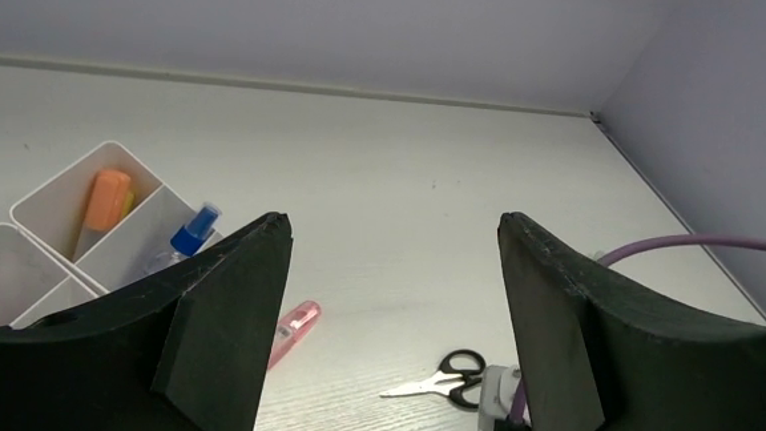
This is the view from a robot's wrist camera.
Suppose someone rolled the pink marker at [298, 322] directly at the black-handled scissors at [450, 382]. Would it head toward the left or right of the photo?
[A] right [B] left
[A] right
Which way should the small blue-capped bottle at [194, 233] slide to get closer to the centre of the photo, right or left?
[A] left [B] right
[B] right
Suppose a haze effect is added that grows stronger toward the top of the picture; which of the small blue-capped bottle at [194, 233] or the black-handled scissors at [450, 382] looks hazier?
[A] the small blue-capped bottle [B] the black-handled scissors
[A] the small blue-capped bottle
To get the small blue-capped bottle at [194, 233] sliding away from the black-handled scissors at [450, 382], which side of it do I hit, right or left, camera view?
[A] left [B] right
[B] right
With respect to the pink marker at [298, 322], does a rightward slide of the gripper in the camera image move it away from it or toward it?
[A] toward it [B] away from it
[B] away from it
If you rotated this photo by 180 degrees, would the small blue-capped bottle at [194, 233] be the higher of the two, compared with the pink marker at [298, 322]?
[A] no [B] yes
[A] no
